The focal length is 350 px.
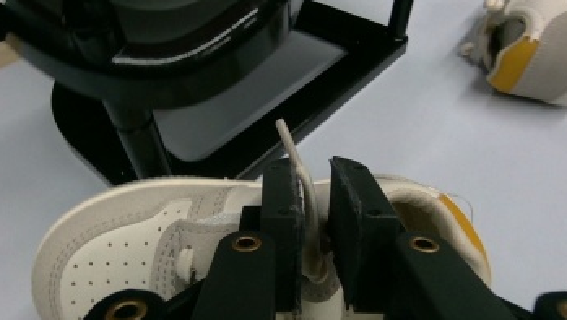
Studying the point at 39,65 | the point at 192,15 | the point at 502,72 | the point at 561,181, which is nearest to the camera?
the point at 39,65

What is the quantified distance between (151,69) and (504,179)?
21.5 cm

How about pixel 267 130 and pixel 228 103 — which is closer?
pixel 267 130

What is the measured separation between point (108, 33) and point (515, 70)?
0.834 feet

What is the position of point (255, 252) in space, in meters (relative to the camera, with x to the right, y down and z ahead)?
(-0.005, 0.018, 0.068)

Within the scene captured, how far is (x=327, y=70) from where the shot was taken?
0.941 ft

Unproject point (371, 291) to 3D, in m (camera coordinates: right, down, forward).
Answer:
(0.019, 0.029, 0.076)

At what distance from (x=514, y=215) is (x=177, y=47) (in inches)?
8.00

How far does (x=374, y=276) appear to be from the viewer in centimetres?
7.6

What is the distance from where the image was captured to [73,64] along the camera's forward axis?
12.1cm

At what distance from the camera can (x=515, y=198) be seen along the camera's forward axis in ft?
0.696

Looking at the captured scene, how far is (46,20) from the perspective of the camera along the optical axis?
0.119 metres

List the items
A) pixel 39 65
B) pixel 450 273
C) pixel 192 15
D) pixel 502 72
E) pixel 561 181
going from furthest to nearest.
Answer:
pixel 502 72 → pixel 561 181 → pixel 192 15 → pixel 39 65 → pixel 450 273

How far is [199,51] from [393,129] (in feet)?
0.548

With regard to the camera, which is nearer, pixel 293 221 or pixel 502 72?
pixel 293 221

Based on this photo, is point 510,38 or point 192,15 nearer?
point 192,15

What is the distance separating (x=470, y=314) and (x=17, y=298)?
0.691 feet

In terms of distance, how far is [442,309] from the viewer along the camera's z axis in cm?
5.3

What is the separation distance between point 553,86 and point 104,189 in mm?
306

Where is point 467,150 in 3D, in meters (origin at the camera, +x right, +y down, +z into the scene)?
(0.125, -0.007, 0.240)

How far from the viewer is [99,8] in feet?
0.382

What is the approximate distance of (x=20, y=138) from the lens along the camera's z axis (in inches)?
9.93

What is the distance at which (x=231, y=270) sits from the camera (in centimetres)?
6.3
